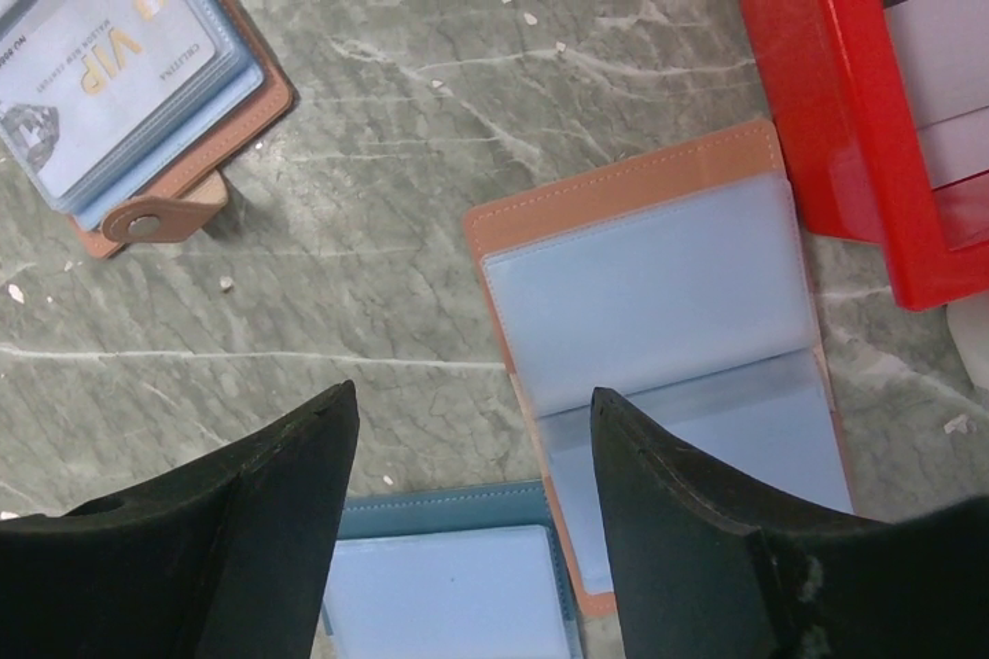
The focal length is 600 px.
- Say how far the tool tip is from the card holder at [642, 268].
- 75 millimetres
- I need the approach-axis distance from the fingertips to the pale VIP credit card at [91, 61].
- 119 millimetres
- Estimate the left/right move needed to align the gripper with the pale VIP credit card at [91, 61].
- left 134 millimetres
